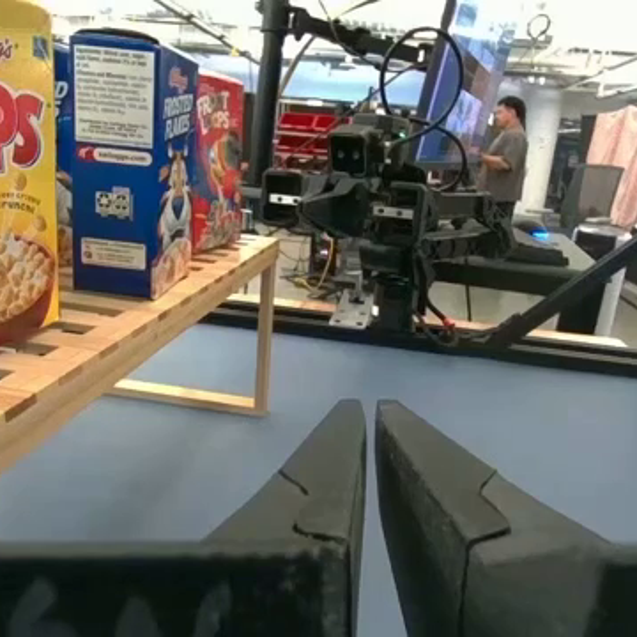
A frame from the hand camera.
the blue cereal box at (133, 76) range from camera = 0.253 meters
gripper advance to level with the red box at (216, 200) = 0.296 meters
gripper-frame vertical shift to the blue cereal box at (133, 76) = Up: 0.072 meters
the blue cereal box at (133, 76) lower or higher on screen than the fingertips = Higher
